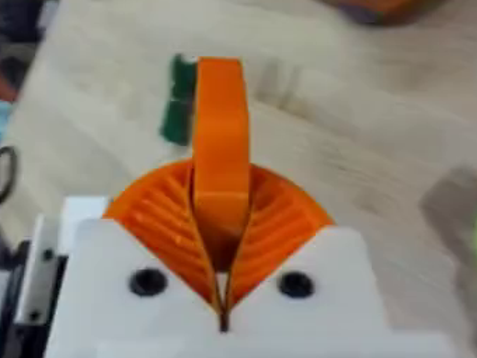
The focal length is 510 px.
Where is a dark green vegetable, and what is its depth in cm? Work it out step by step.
Location: (180, 98)
Opposite edges: (174, 141), (183, 58)
Apparent size = √((183 - 174)² + (141 - 58)²) = 83 px
True size ≈ 9.1 cm
Depth = focal length × true size / apparent size = 510 × 9.1 / 83 = 55.9 cm
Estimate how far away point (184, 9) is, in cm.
63.8
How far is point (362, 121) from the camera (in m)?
0.420
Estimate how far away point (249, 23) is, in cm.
54.9
